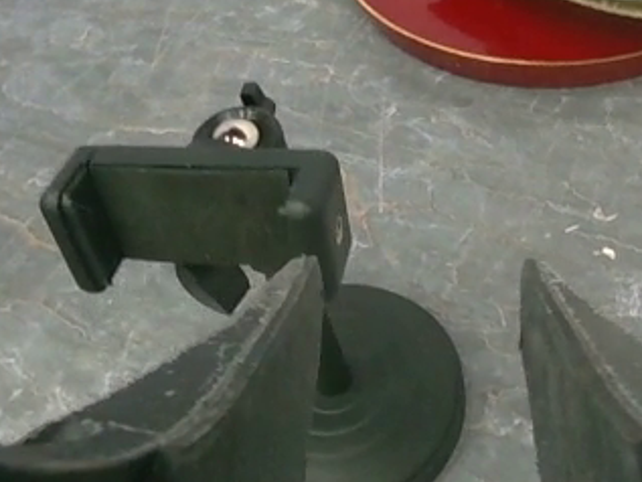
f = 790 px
- Estimate the camera's range to the stand at (x=387, y=395).
- about 349mm
- Next, the distance between the surface at (x=478, y=343) and the stand at (x=387, y=395).
- about 54mm
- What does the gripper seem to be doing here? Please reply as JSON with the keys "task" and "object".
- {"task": "reaching toward an object, perhaps to grasp it", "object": "black phone holder on a round base"}
- For this image, is the surface at (x=478, y=343) less than 160mm away from the camera? (yes/no)
- no
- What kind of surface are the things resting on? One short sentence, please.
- They are on a grey, marble-patterned surface with pale veins.
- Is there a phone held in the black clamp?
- No, it's empty.
